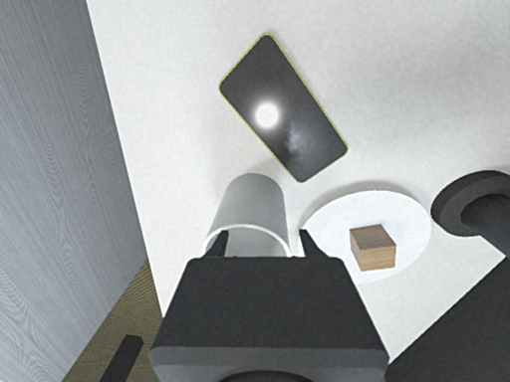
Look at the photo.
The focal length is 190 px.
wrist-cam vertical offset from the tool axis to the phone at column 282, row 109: 4 in up
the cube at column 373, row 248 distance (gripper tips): 6 in
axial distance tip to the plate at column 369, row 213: 4 in
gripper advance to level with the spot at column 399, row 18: 4 in
